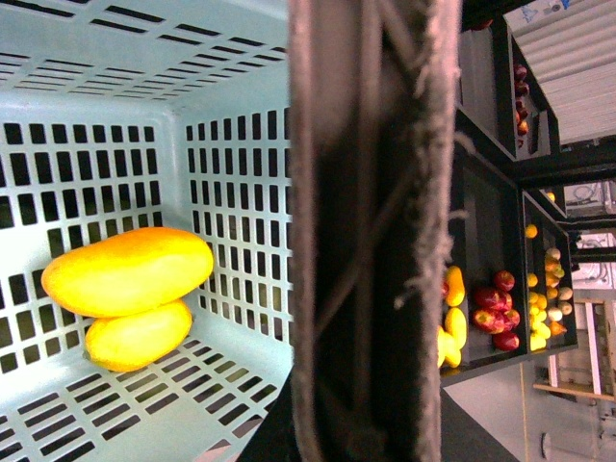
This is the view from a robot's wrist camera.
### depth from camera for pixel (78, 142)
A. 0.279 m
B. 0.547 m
A.

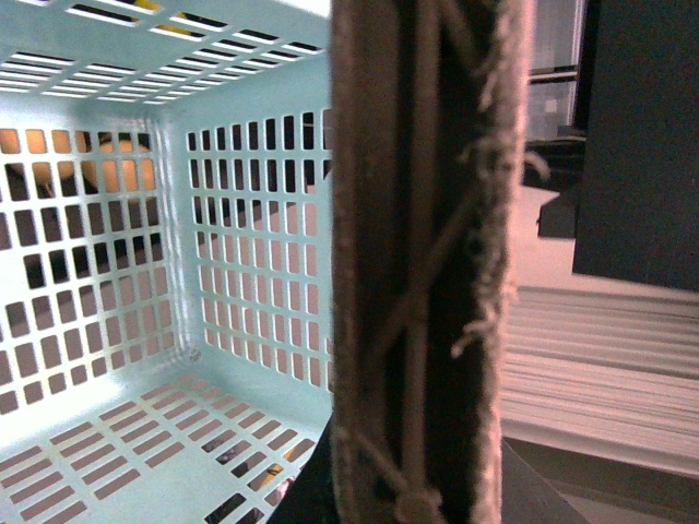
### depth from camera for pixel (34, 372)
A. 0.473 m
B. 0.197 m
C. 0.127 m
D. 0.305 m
D.

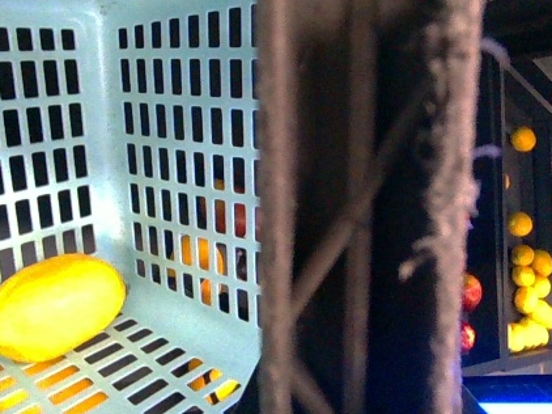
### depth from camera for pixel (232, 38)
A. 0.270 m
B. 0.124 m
A.

